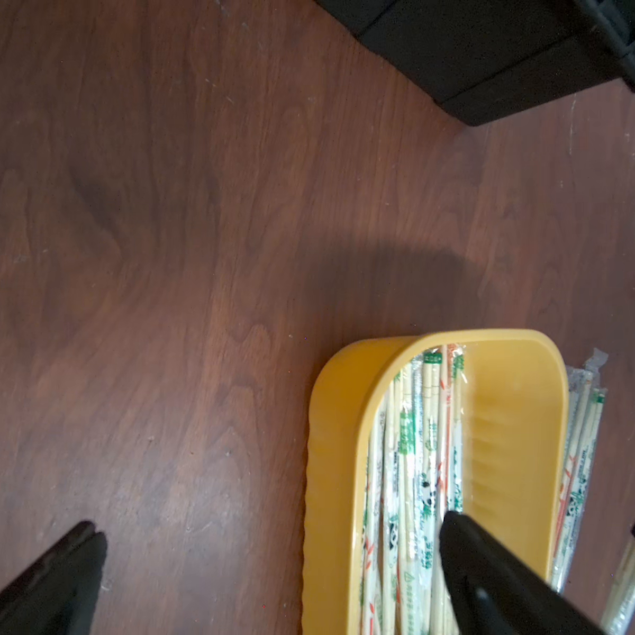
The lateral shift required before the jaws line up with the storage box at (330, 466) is 27 mm right.
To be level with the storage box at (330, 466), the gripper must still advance 70 mm.
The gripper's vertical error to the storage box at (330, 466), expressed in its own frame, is 57 mm down.
